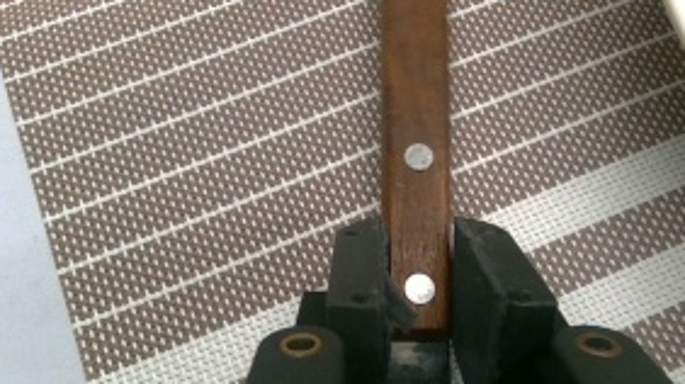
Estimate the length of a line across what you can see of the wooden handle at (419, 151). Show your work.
Actual size ≈ 1.2 cm
Endpoints: (385, 151), (448, 151)
Size in pixels = 448 − 385 = 63 px
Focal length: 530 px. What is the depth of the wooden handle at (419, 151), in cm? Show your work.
Depth = focal length × actual size / size in pixels = 530 × 1.2 / 63 = 10.1 cm
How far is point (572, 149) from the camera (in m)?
0.122
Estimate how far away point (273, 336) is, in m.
0.072
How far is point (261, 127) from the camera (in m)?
0.124
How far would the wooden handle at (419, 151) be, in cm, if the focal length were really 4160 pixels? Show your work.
Depth = focal length × actual size / size in pixels = 4160 × 1.2 / 63 = 79.2 cm
